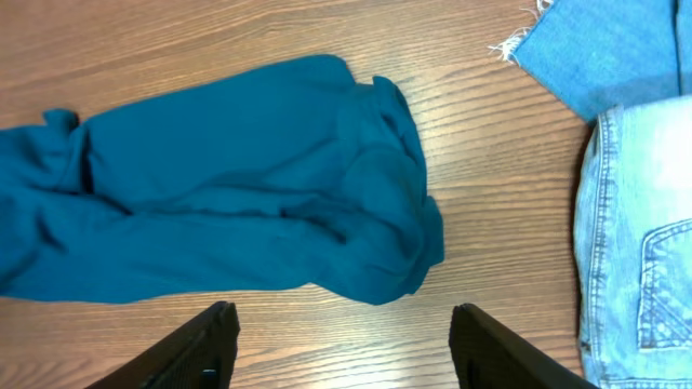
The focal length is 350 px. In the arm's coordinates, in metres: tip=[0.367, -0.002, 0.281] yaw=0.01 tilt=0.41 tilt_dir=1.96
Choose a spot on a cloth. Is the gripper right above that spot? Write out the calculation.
Cloth: at (603, 50)
Where the gripper would land: (383, 217)
Error right in the image ≈ 0.209 m
Error up in the image ≈ 0.163 m
Image right, in the arm's axes = (cos(yaw), sin(yaw)) = (cos(0.01), sin(0.01)) = (1.000, 0.010)
Image up, in the arm's axes = (-sin(yaw), cos(yaw)) = (-0.010, 1.000)
Move = error right · image right + error up · image up = 0.209 · (1.000, 0.010) + 0.163 · (-0.010, 1.000) = (0.207, 0.165) m
New position = tip + move = (0.367, -0.002) + (0.207, 0.165) = (0.574, 0.163) m
Length of the move = √(0.207² + 0.165²) = 0.265 m
Lined up (within 0.02 m)? 0.265 ≥ 0.02, so no
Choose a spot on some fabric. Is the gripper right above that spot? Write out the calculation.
Fabric: at (239, 184)
Where the gripper would land: (383, 217)
Error right in the image ≈ -0.169 m
Error up in the image ≈ 0.028 m
Image right, in the arm's axes = (cos(yaw), sin(yaw)) = (cos(0.01), sin(0.01)) = (1.000, 0.010)
Image up, in the arm's axes = (-sin(yaw), cos(yaw)) = (-0.010, 1.000)
Move = error right · image right + error up · image up = -0.169 · (1.000, 0.010) + 0.028 · (-0.010, 1.000) = (-0.169, 0.026) m
New position = tip + move = (0.367, -0.002) + (-0.169, 0.026) = (0.198, 0.024) m
Length of the move = √((-0.169)² + 0.026²) = 0.171 m
Lined up (within 0.02 m)? 0.171 ≥ 0.02, so no
